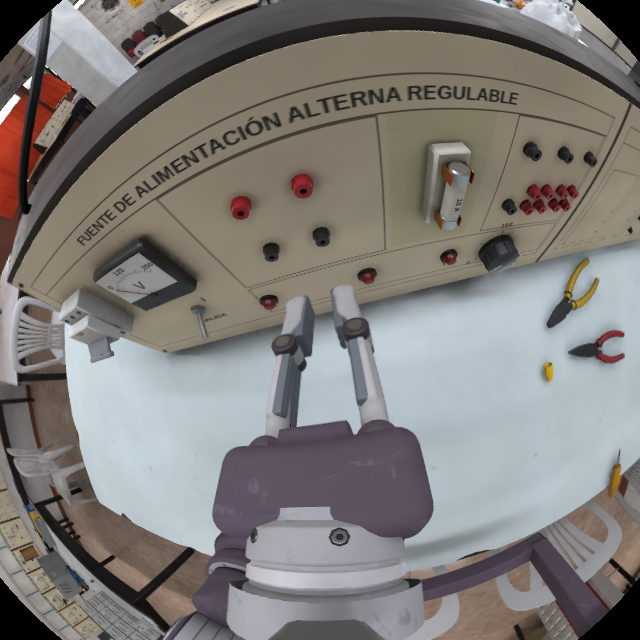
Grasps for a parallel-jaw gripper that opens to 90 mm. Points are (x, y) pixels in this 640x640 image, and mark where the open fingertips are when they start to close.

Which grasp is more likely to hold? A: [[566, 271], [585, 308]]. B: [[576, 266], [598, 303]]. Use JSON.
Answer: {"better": "A", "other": "off_balance"}

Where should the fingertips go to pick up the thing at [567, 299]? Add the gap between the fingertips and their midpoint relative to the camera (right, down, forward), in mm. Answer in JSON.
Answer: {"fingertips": [[563, 275], [581, 313]], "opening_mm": 72, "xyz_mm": [407, -41, 248]}

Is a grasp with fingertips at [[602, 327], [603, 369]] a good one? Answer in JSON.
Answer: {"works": true}

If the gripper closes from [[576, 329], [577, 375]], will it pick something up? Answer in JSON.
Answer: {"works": false, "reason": "off_balance"}

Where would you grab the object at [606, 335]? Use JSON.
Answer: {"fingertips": [[601, 329], [601, 367]]}

